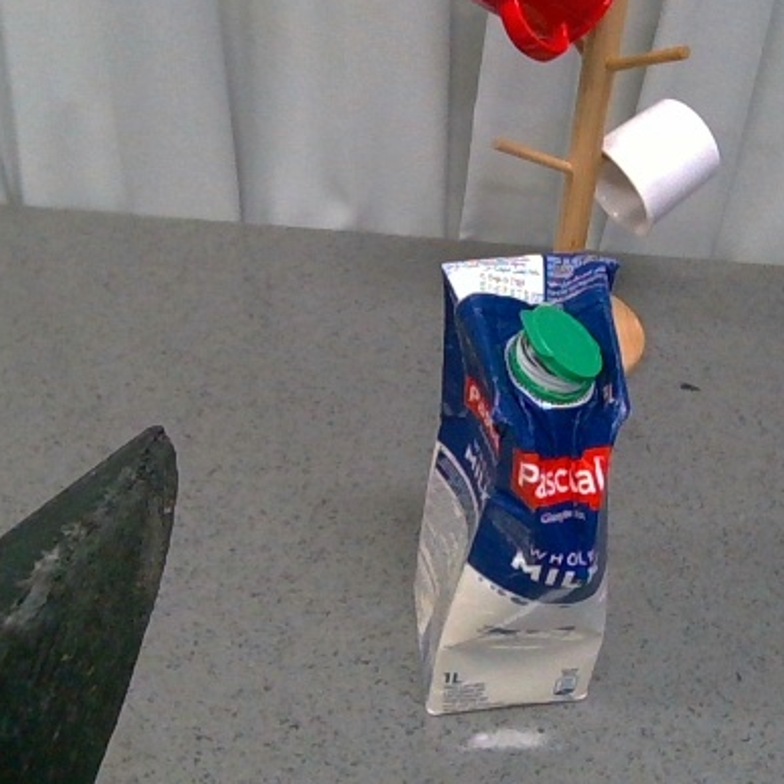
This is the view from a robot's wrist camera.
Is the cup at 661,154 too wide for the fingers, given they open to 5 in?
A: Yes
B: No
B: No

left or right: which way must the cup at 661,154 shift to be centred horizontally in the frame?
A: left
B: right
A: left

